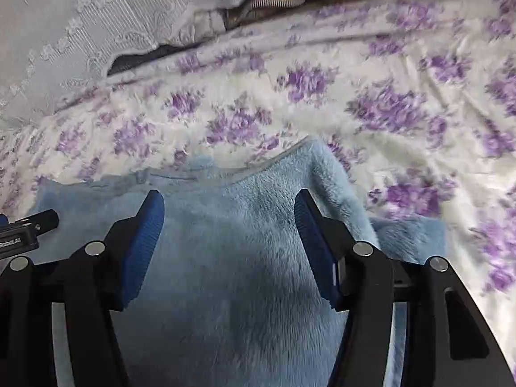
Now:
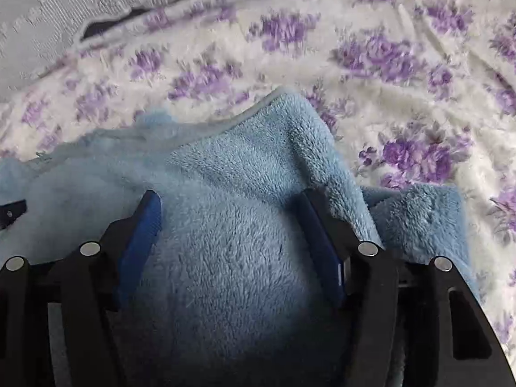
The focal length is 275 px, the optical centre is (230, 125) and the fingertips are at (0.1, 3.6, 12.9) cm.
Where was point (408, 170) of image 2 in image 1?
[405, 208]
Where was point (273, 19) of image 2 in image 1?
[298, 71]
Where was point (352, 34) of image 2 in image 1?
[365, 87]
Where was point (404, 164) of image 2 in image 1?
[403, 202]
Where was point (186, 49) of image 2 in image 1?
[220, 95]
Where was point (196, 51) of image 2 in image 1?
[230, 98]
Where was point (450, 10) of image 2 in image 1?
[451, 59]
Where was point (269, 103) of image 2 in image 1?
[299, 147]
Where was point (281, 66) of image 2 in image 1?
[305, 115]
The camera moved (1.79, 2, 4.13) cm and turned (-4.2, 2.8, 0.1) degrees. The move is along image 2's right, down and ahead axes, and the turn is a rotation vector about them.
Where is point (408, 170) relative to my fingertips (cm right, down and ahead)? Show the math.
In image 1: (405, 208)
Lens distortion: too large to triangulate
Estimated depth: about 11.8 cm
Right of the camera: about 9.1 cm
Down from the camera: about 2.3 cm
From the fingertips = (right, down, depth) - fingertips = (9.1, 2.3, 11.8) - (0.1, 3.6, 12.9) = (9.0, -1.3, -1.1) cm
Would the fingertips close on that exact spot? no
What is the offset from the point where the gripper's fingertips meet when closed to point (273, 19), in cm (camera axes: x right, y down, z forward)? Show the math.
In image 1: (298, 71)
Lens distortion: too large to triangulate
Estimated depth: about 24.0 cm
Right of the camera: about 4.0 cm
Down from the camera: about -9.8 cm
From the fingertips = (right, down, depth) - fingertips = (4.0, -9.8, 24.0) - (0.1, 3.6, 12.9) = (3.9, -13.4, 11.1) cm
Would the fingertips close on that exact spot? no
